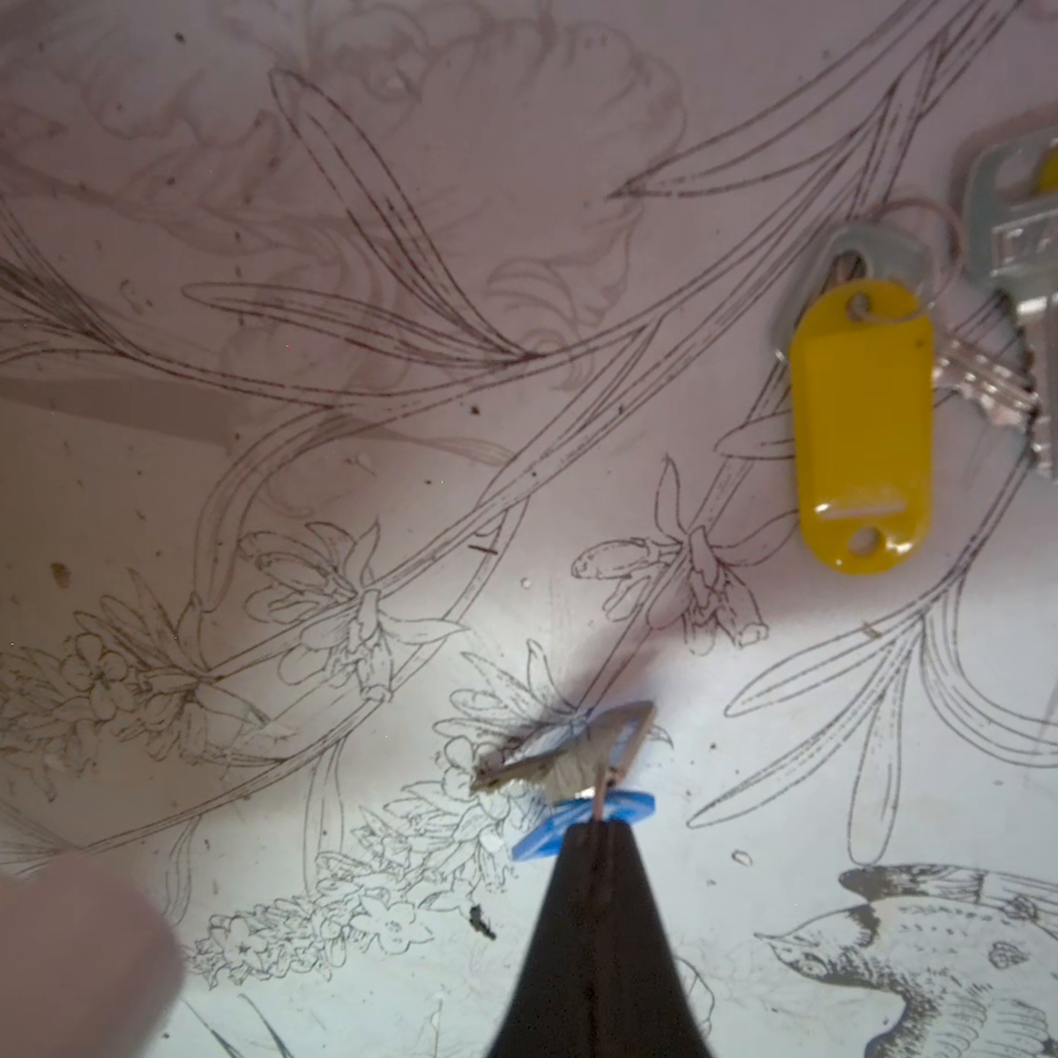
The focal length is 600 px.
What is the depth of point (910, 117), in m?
0.092
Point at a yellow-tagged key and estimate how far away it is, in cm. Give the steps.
Location: (860, 365)
Opposite edges: (860, 280), (860, 573)
Size in pixels = 573 - 280 = 293 px
Actual size ≈ 4.8 cm
Depth = focal length * actual size / size in pixels = 600 * 4.8 / 293 = 9.8 cm
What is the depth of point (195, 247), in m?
0.115
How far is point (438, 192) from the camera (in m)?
0.106
